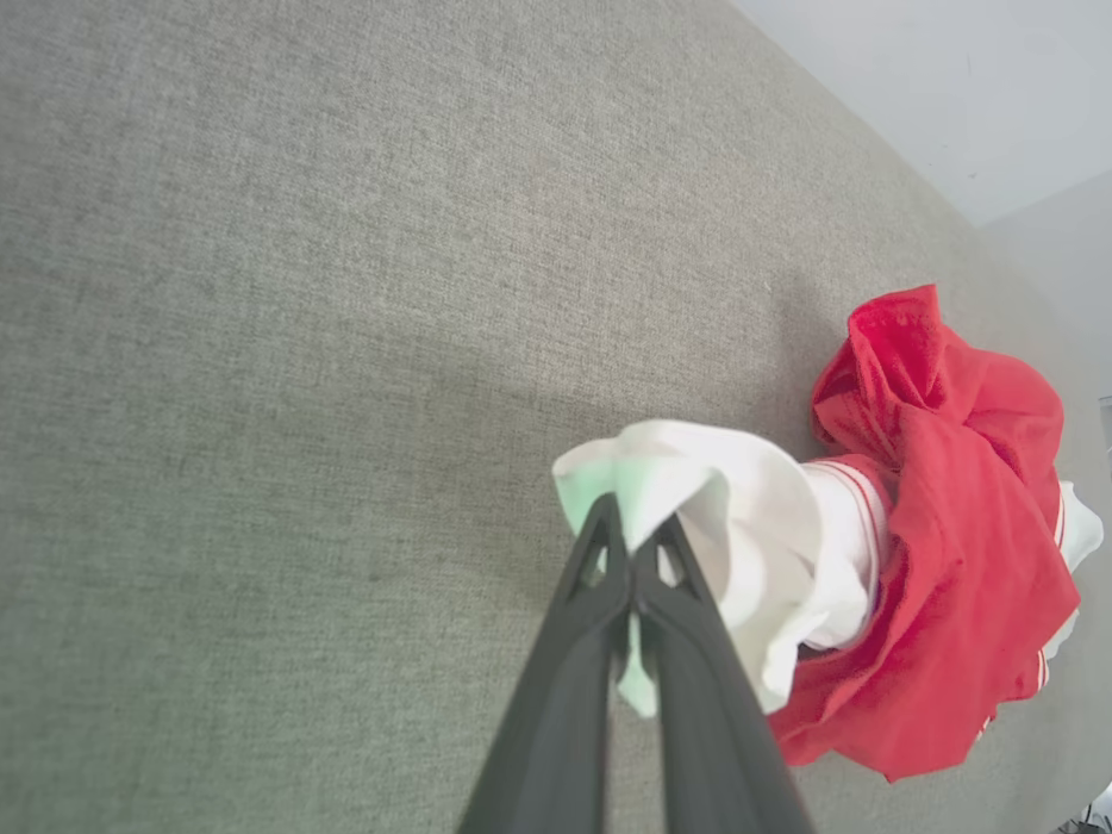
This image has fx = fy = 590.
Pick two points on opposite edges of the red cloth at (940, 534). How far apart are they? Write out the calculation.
Actual size: about 17.1 cm
Opposite edges: (908, 775), (966, 344)
Size in pixels = sqrt((966 - 908)^2 + (775 - 344)^2) = 435 px
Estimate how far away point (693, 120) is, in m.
0.25
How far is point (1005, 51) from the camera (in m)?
0.51
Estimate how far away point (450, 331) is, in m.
0.17
